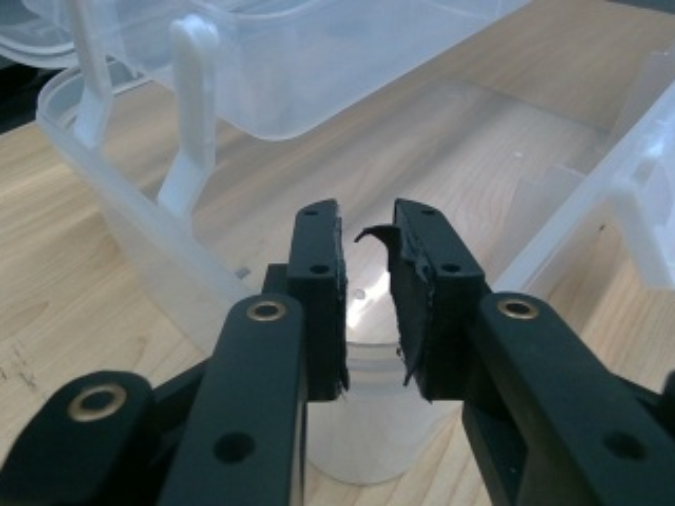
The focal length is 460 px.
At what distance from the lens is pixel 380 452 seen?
14.2cm

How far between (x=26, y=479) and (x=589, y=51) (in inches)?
20.16

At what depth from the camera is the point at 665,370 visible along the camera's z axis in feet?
0.670

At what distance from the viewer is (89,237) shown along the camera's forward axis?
270 mm

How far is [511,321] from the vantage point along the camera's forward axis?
7.2 cm

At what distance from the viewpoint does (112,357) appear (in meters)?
0.214

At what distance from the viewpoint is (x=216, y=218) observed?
27.7 centimetres

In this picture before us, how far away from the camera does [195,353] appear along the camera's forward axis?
0.703 ft

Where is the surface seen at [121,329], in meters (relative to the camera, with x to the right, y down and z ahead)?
(-0.107, 0.038, 0.225)

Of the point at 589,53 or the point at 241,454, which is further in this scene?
the point at 589,53

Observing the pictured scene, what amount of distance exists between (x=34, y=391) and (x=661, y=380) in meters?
0.279

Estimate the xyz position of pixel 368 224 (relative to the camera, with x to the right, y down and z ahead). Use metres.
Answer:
(0.018, -0.017, 0.270)

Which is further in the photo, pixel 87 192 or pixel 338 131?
pixel 338 131

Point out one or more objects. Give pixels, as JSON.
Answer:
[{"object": "corner wall", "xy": [150, 247]}]

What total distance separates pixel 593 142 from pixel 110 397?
35.3cm

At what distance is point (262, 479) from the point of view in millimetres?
47

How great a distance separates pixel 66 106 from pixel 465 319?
20.7cm

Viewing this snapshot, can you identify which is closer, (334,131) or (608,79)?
(334,131)
